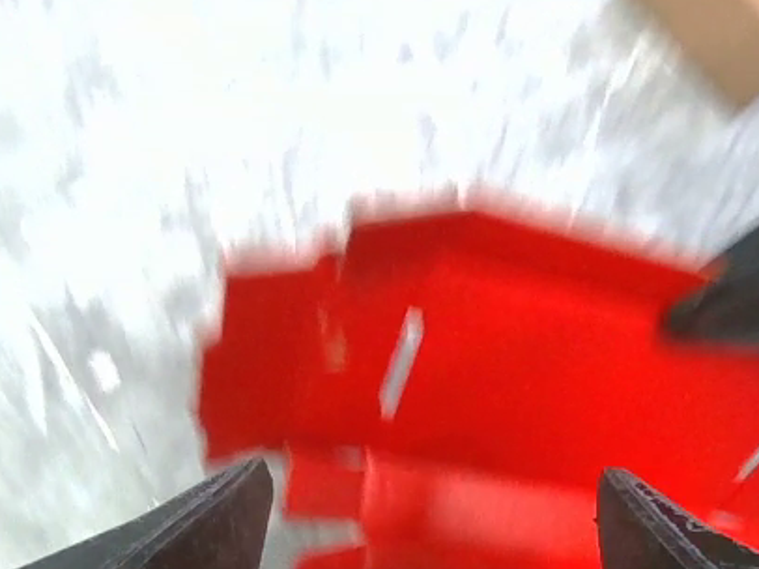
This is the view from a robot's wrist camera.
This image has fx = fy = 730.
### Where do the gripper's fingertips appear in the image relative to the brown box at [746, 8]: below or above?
below

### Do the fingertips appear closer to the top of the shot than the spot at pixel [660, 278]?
no

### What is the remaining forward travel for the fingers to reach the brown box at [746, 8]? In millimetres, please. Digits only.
292

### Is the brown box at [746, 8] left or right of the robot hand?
right

